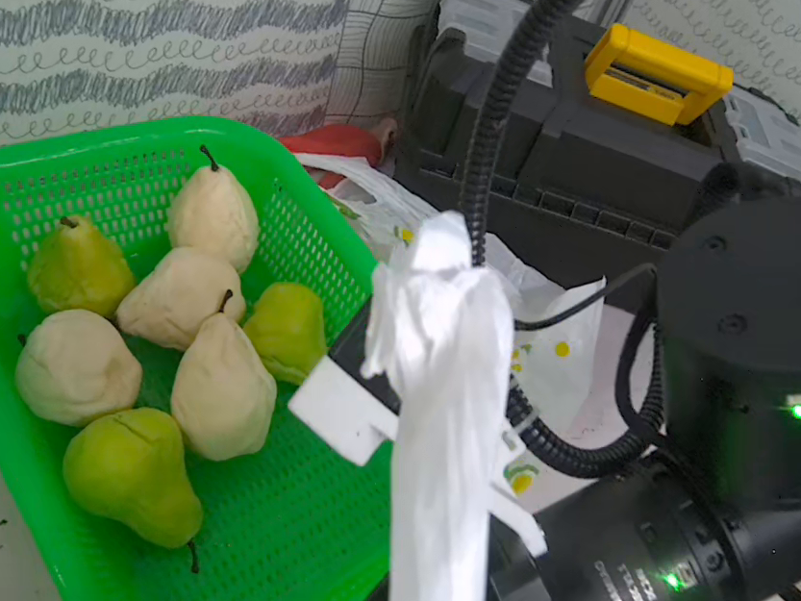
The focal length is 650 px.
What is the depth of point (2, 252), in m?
0.454
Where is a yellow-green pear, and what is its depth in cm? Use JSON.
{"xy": [125, 459], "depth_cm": 37.8}
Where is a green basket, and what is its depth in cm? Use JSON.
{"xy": [291, 543], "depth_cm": 44.9}
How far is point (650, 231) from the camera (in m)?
0.612
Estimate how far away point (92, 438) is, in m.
0.379
